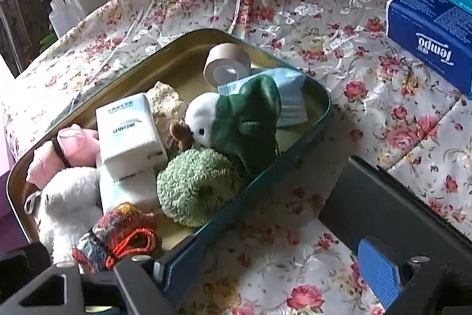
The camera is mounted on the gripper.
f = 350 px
<question>In the photo, does the blue box at (467, 43) lie right or left of the plush green toy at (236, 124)?</question>
<answer>right</answer>
<question>In this photo, with respect to the tape roll, does the blue box at (467, 43) appear left or right?</question>
<answer>right</answer>
<question>In terms of the image's left and right, which way does the tape roll go to reach the small white box at (132, 147)?</question>
<answer>left</answer>
